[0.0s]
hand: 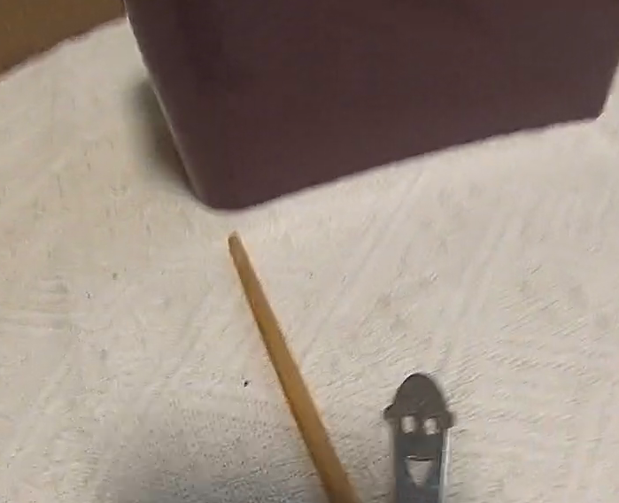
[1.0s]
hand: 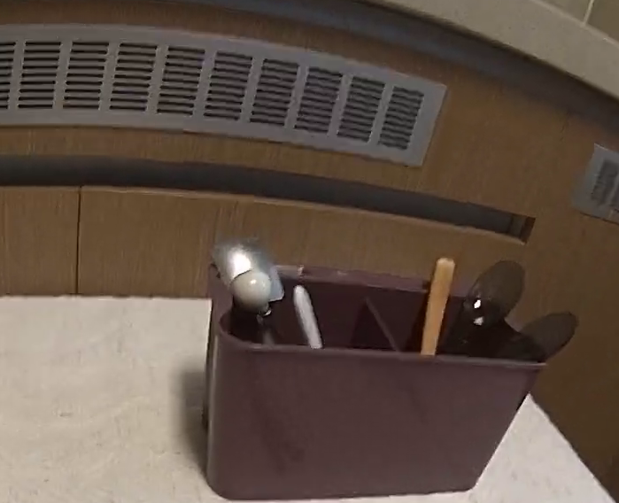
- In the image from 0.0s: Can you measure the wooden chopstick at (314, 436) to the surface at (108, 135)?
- 17.0 cm
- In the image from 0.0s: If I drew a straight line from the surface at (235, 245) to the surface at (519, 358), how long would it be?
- 9.4 cm
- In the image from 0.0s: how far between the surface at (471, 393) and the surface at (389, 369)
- 2.3 cm
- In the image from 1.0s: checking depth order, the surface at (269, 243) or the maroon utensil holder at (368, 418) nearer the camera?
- The maroon utensil holder at (368, 418)
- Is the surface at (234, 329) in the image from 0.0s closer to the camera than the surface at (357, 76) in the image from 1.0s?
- Yep
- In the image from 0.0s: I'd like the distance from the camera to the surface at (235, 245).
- 17.6 cm
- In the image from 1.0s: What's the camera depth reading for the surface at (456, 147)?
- 48.8 cm
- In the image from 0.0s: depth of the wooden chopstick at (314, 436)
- 13.1 cm
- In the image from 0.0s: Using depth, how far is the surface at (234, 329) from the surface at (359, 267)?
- 4.2 cm
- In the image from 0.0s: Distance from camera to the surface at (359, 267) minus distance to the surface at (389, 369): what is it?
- 2.4 cm
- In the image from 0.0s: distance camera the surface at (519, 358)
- 13.9 cm
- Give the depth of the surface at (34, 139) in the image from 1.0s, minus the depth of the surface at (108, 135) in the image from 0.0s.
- 15.7 cm
